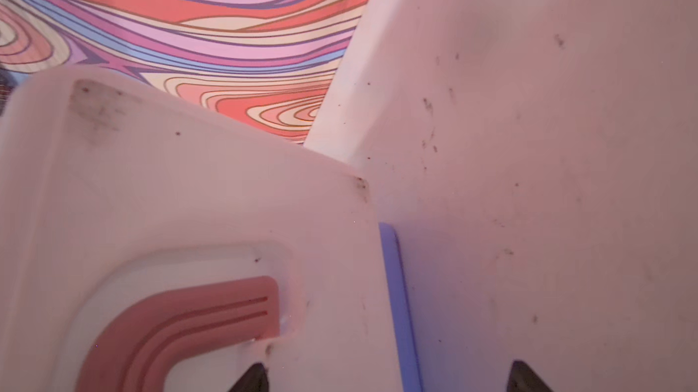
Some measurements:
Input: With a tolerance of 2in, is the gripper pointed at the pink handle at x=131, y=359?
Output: No
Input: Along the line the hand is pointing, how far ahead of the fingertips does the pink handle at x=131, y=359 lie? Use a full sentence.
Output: Looking down the gripper's axis, the fingertips are behind the pink handle at x=131, y=359 by 6mm.
